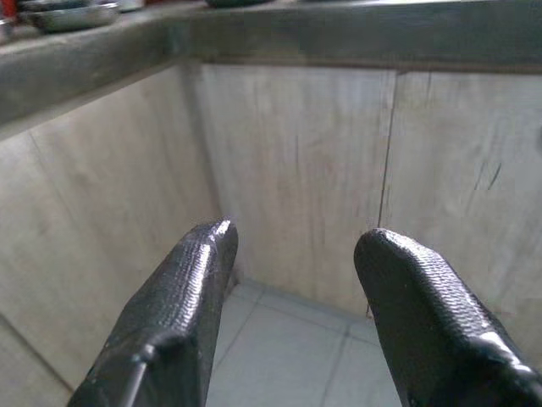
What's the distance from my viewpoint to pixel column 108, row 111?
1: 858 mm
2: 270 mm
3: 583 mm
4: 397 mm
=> 3
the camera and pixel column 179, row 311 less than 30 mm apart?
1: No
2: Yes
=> 1
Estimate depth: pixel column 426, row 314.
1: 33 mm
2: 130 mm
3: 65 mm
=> 3
